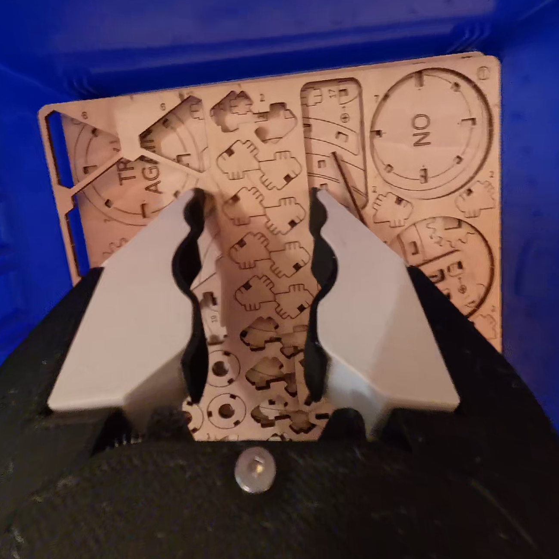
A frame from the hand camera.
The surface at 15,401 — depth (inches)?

2.5 inches

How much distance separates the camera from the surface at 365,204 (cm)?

15.2 centimeters

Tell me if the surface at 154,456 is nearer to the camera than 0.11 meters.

yes

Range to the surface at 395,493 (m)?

0.053 meters

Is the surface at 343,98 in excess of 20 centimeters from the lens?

no

